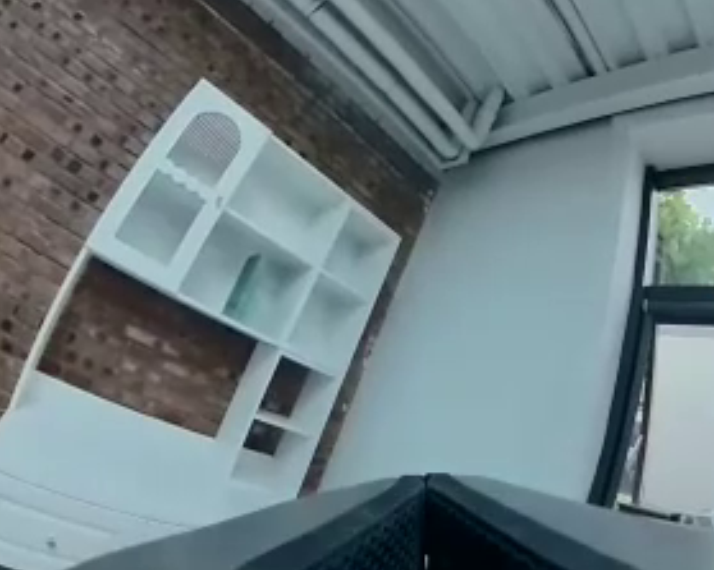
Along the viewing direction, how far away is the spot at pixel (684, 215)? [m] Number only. 1.32
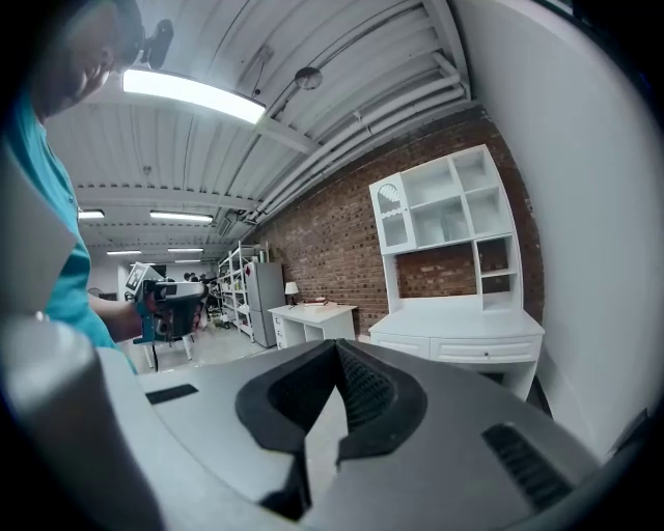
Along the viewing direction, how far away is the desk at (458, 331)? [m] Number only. 0.69
